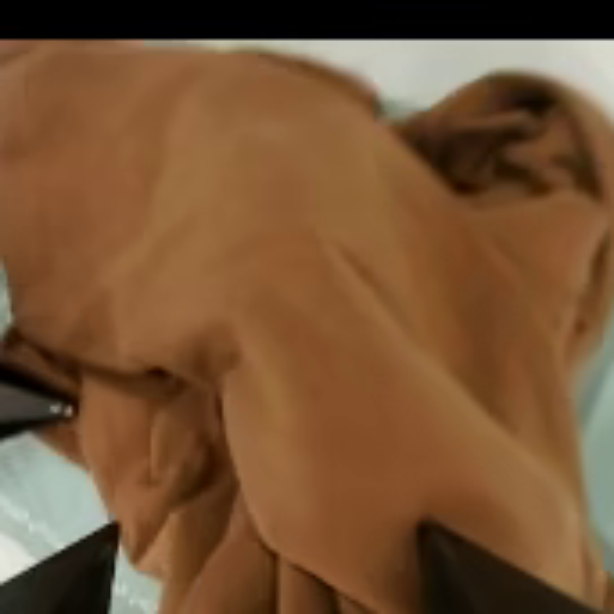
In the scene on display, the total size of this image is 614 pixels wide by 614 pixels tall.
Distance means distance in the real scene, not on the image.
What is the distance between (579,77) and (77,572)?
0.19 meters

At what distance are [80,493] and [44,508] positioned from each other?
0.03 meters

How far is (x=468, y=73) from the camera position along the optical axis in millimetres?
256

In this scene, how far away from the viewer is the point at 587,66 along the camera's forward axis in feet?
0.79

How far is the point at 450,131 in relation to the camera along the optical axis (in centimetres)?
25.0

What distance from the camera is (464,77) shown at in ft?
0.84

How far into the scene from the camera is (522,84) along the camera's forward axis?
24.2 cm

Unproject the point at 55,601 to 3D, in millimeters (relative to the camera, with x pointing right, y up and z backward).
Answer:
(-45, -53, -142)

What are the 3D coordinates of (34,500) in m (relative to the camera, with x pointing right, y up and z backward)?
(-0.139, -0.098, -0.406)

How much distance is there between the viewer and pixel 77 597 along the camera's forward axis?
0.15 meters

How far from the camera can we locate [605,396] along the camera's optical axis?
247 millimetres

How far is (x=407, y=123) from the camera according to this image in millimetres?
261

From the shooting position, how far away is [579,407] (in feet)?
0.82

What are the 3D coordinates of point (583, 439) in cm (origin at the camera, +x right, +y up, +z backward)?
(8.4, -4.0, -25.2)
